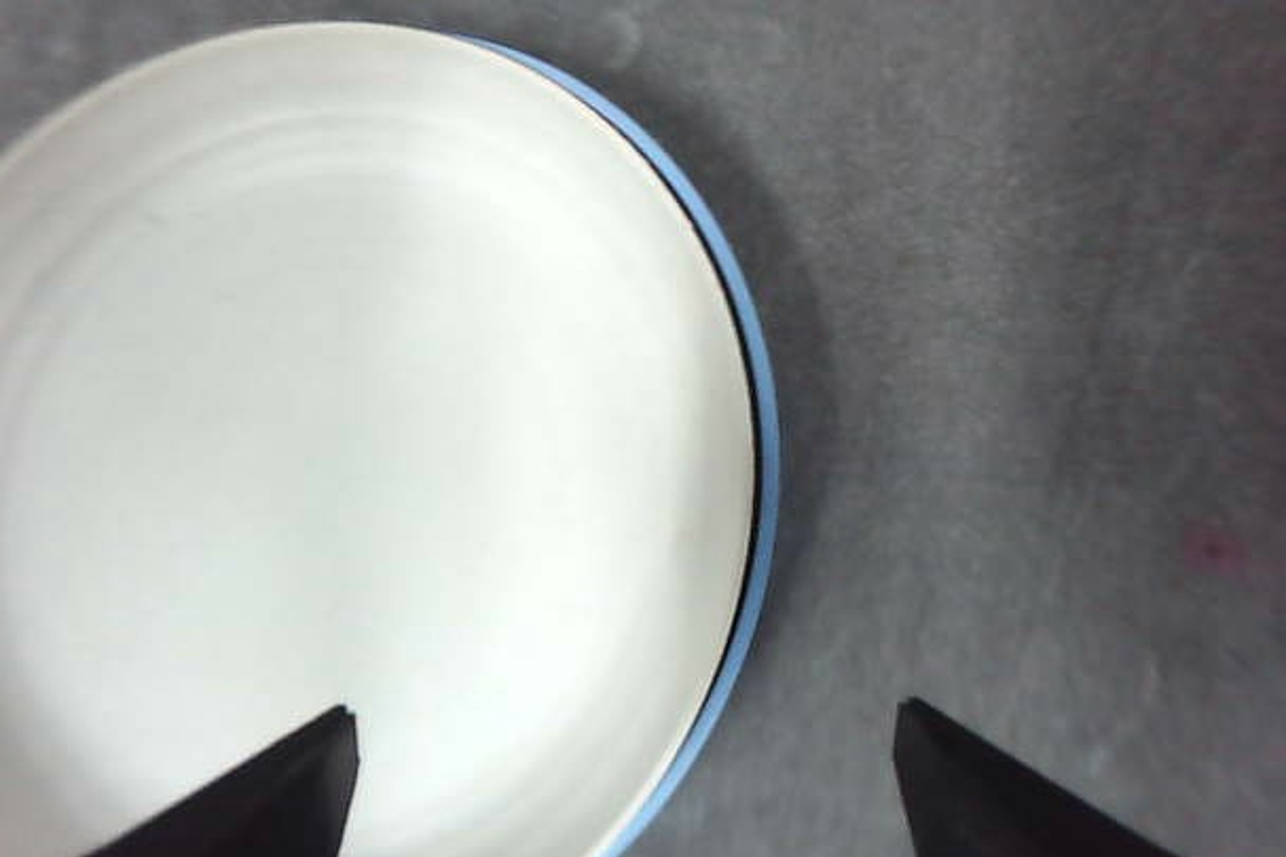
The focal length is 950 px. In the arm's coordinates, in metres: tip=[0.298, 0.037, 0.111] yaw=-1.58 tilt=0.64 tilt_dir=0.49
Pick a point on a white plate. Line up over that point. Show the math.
White plate: at (343, 396)
Going straight down, the gripper lands at: (757, 715)
Offset right in the image ~ -0.095 m
Offset up in the image ~ 0.072 m
Image right, in the arm's axes = (cos(yaw), sin(yaw)) = (cos(-1.58), sin(-1.58)) = (-0.009, -1.000)
Image up, in the arm's axes = (-sin(yaw), cos(yaw)) = (1.000, -0.009)
Move = offset right * image right + offset up * image up = -0.095 * (-0.009, -1.000) + 0.072 * (1.000, -0.009) = (0.073, 0.094) m
New position = tip + move = (0.298, 0.037) + (0.073, 0.094) = (0.371, 0.131) m
Distance to move = sqrt(0.073**2 + 0.094**2) = 0.119 m
Lined up before the move (within 0.02 m)? 0.119 >= 0.02, so no
